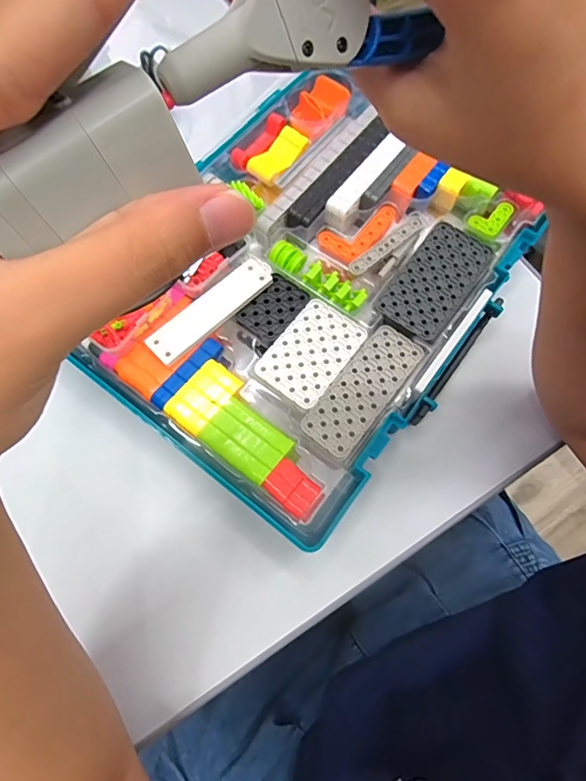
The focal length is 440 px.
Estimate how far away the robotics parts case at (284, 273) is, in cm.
35.8
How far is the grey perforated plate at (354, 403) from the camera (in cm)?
30.8
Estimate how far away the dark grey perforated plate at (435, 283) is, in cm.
34.0
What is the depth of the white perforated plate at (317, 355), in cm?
31.8
